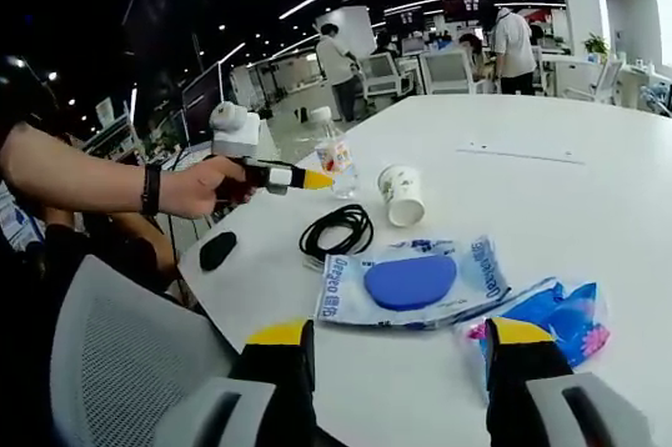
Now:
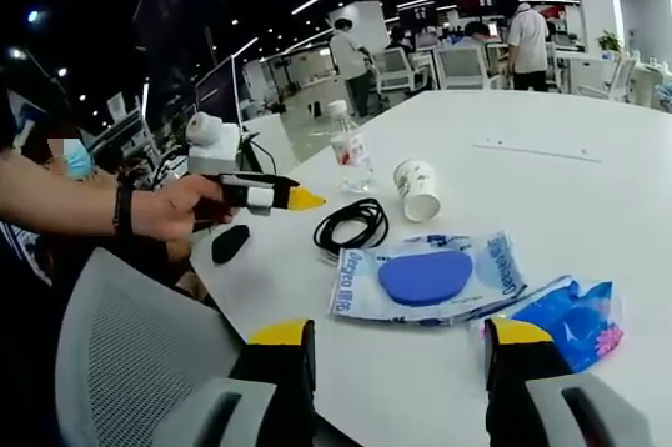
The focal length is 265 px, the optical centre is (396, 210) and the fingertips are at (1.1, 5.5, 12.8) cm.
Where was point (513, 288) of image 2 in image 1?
[497, 291]
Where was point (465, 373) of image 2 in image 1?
[452, 377]
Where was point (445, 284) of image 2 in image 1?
[429, 288]
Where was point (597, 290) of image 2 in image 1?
[582, 291]
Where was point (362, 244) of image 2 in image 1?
[348, 249]
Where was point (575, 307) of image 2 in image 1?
[559, 309]
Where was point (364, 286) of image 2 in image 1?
[349, 291]
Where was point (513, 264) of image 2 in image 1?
[497, 267]
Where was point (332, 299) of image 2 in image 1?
[319, 304]
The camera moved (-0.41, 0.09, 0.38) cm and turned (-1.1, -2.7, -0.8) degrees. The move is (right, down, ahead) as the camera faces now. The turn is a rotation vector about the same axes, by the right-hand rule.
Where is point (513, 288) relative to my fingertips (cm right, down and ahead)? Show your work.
In image 1: (497, 291)
Lens distortion: too large to triangulate
Estimated depth ≈ 23.9 cm
Right of the camera ≈ 11.7 cm
Down from the camera ≈ 7.9 cm
Offset = (right, down, depth) - fingertips = (11.7, 7.9, 23.9) - (1.1, 5.5, 12.8) = (10.6, 2.4, 11.1) cm
If I closed now, would that point be between the fingertips? no
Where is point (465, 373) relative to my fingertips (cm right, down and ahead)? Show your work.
In image 1: (452, 377)
Lens distortion: too large to triangulate
Estimated depth ≈ 19.6 cm
Right of the camera ≈ 6.1 cm
Down from the camera ≈ 14.5 cm
Offset = (right, down, depth) - fingertips = (6.1, 14.5, 19.6) - (1.1, 5.5, 12.8) = (5.0, 9.0, 6.8) cm
If I closed now, would that point be between the fingertips? no
